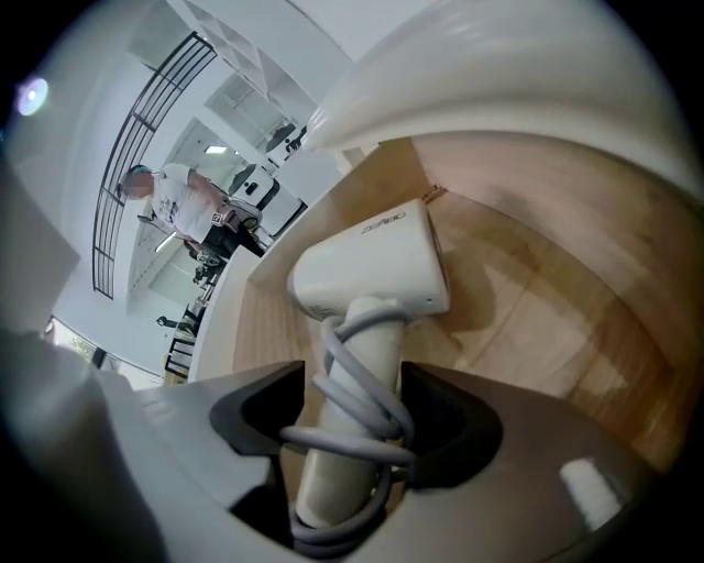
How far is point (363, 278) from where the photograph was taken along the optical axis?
3.66 inches

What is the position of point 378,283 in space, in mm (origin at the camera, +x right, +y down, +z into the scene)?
(14, 1, 89)

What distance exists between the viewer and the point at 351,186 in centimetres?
15.4

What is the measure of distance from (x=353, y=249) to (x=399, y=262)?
2.9 cm

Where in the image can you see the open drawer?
(538,308)

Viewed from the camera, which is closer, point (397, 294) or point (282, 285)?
point (397, 294)

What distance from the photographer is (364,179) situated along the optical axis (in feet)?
0.503

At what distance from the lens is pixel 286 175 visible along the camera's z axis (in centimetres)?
65.3

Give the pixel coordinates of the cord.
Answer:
(343, 449)

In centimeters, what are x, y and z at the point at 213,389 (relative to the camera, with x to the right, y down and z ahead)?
(-5.0, 3.9, 4.3)

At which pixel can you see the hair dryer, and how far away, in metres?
(374, 271), 0.089 metres

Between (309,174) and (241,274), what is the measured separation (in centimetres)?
68.7

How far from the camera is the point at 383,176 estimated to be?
155 millimetres

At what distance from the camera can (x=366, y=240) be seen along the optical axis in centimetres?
9.4

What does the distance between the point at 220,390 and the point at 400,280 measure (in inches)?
3.59

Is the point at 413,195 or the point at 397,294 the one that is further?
the point at 413,195

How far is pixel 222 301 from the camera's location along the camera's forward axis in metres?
0.151

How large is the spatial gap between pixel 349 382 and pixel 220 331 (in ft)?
0.448

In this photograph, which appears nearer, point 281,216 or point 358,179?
point 358,179

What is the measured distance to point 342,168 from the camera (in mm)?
218
